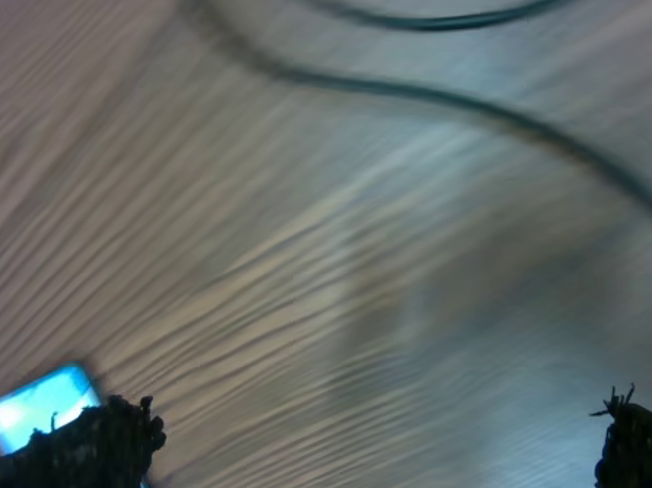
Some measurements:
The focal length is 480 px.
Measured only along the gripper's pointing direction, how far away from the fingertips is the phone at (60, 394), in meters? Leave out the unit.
0.124
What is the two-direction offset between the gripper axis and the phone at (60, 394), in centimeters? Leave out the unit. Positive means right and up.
-17.3, -10.1
